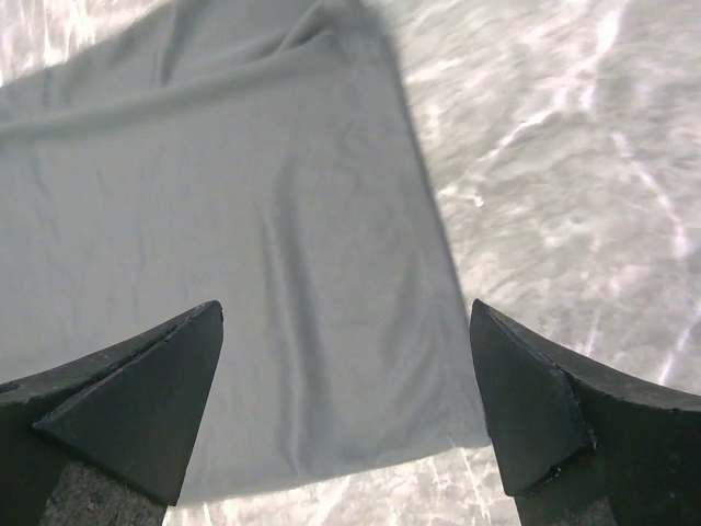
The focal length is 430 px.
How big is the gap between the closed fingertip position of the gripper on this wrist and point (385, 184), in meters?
0.167

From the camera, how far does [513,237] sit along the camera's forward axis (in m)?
0.276

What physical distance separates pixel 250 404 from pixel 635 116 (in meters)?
0.324

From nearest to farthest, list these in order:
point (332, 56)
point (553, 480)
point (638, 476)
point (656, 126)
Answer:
1. point (638, 476)
2. point (553, 480)
3. point (656, 126)
4. point (332, 56)

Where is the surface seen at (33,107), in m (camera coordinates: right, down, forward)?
(-0.292, -0.137, 0.382)

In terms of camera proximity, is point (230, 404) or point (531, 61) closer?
point (531, 61)

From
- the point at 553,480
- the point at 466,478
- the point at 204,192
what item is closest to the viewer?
the point at 553,480

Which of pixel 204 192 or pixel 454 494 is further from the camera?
pixel 204 192

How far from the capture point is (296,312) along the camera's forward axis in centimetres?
31.4

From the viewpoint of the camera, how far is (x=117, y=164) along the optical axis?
14.05 inches

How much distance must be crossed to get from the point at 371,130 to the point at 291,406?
205 millimetres

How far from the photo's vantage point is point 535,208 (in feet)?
0.896

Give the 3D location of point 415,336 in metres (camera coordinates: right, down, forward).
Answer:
(0.038, 0.051, 0.292)

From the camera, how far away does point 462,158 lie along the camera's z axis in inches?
11.23

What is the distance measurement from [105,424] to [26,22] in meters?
0.463

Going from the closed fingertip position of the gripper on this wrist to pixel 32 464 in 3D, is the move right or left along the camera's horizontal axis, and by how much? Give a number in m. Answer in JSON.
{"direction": "left", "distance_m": 0.044}

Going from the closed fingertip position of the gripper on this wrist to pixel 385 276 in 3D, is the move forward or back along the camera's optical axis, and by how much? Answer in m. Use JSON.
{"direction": "forward", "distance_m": 0.148}

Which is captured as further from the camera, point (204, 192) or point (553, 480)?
point (204, 192)

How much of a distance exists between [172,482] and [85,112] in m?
0.366

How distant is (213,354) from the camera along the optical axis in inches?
5.57

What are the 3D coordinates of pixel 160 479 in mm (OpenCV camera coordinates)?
(-49, 54, 105)

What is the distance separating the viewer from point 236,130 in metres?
0.329

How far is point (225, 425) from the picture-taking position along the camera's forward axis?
1.075 feet

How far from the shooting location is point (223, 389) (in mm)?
328

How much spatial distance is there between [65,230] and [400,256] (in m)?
0.294

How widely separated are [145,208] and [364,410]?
0.235 meters

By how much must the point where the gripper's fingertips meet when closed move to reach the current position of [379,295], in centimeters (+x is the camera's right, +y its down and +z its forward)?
(1.9, 0.5, 14.9)
